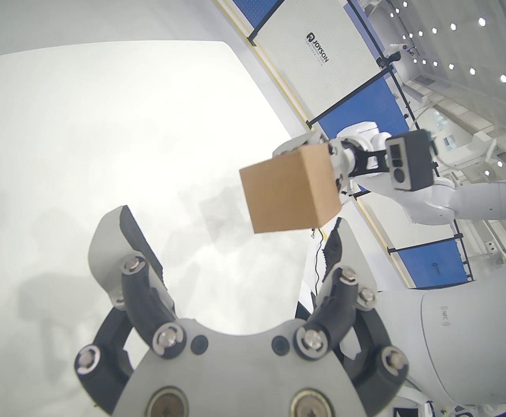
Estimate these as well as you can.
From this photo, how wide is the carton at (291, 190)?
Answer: 106 mm
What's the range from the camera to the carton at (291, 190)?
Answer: 189 mm
